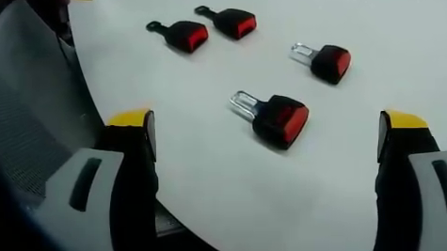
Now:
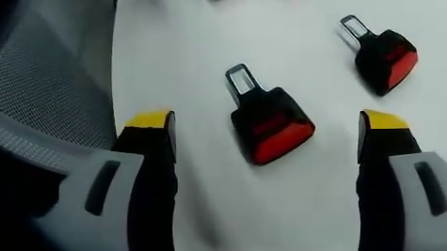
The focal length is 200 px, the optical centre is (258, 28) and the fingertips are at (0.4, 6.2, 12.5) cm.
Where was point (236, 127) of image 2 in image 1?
[256, 131]
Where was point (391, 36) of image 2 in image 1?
[329, 48]
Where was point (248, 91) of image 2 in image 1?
[255, 104]
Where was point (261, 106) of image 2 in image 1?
[271, 106]
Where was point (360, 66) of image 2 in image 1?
[316, 72]
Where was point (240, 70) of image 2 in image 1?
[241, 95]
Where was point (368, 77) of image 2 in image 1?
[323, 76]
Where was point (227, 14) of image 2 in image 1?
[204, 62]
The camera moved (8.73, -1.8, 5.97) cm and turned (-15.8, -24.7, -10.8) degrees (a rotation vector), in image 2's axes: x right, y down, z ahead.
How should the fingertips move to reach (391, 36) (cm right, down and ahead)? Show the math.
In image 1: (329, 48)
Lens distortion: too large to triangulate
Estimated depth ≈ 15.0 cm
Right of the camera ≈ 11.8 cm
Down from the camera ≈ 0.7 cm
From the fingertips = (right, down, depth) - fingertips = (11.8, 0.7, 15.0) - (0.4, 6.2, 12.5) = (11.4, -5.5, 2.5) cm
Between the fingers? no
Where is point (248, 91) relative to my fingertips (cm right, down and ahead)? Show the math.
In image 1: (255, 104)
Lens distortion: small
With the camera's turn undone = (255, 104) rotated by (15.8, 24.7, 10.8) degrees = (334, 55)
Shift in x = 334 - 248 = 86 px
Pixels from centre = 334 - 258 = 76 px
Depth = (focal length · move right - pixels from centre · move ahead) / shift = (200 · 8.73 - 76 · 5.97) / 86 = (1746 - 453.72) / 86 = 1292.28 / 86 = 15.0 cm
Right of the camera ≈ -0.7 cm
Down from the camera ≈ 5.0 cm
From the fingertips = (right, down, depth) - fingertips = (-0.7, 5.0, 15.0) - (0.4, 6.2, 12.5) = (-1.1, -1.2, 2.5) cm
Between the fingers? no
